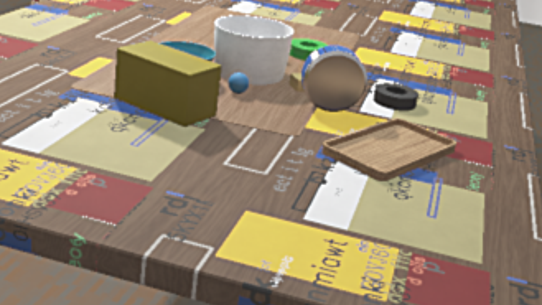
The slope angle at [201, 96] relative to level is 90 deg.
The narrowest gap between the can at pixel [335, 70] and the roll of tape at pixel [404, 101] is 4.2 cm.
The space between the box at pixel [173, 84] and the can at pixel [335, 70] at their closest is 12.1 cm.
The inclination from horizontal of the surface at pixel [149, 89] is 90 deg.
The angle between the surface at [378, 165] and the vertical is 84 deg.
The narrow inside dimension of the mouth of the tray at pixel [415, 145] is 8.7 cm.
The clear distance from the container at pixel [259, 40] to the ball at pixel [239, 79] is 2.7 cm.
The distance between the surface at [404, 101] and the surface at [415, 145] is 12.8 cm.
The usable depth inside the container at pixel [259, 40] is 6.2 cm.
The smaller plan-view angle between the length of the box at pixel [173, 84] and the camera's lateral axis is 35 deg.
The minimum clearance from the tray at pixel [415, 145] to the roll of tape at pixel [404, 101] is 6.1 cm.
